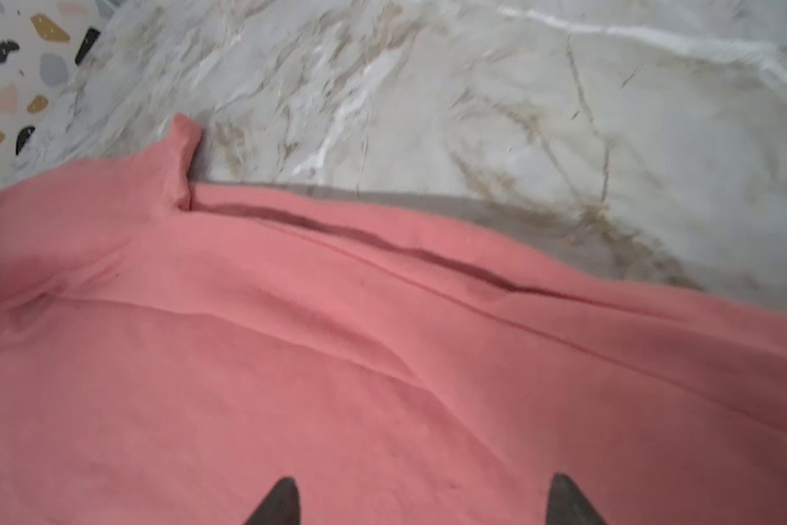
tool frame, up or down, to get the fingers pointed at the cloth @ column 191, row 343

down

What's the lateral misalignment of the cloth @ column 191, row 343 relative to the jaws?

14.0 centimetres to the left

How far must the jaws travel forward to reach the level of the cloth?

15.7 centimetres

